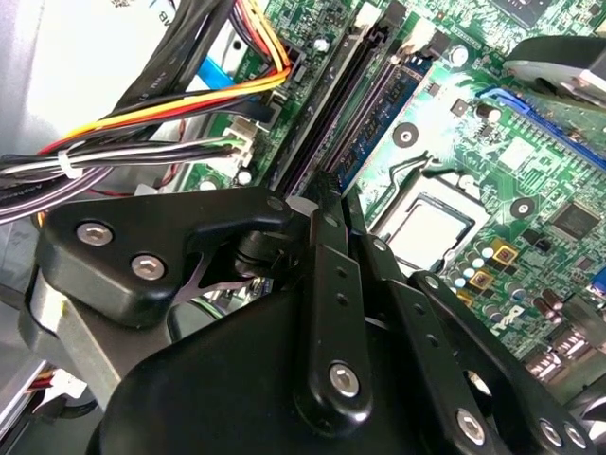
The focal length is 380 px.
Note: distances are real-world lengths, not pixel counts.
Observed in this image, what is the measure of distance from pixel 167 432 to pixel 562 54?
13.6 centimetres

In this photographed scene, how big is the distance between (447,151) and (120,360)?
0.531 ft

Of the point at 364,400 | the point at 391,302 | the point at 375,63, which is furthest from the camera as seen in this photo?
the point at 375,63

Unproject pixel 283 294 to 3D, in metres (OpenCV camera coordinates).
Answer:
(-0.004, 0.017, 0.093)

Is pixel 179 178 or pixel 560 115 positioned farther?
pixel 179 178

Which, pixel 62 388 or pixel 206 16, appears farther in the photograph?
pixel 62 388

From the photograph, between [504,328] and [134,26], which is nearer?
[134,26]

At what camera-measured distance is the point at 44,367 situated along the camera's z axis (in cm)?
13.4

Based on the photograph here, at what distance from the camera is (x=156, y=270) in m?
0.075

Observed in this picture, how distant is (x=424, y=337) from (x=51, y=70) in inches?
7.80

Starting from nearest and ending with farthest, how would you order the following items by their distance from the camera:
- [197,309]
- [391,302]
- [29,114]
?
[391,302]
[29,114]
[197,309]

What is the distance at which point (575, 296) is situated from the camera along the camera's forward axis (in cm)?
21.7

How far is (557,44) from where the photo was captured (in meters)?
0.113

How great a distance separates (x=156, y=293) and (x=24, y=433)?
7.18 inches

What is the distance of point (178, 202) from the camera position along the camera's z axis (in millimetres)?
97

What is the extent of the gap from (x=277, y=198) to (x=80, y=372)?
0.071m

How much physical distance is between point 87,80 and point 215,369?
0.558ft

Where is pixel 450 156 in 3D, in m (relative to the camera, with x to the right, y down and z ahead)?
(0.071, -0.032, 0.179)

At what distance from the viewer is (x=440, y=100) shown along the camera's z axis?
0.167 m

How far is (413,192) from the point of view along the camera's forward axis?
0.182 meters

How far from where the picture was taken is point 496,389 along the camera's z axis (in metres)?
0.095

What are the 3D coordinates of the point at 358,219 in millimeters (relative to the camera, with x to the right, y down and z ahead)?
(22, -2, 147)

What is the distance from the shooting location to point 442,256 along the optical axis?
199mm
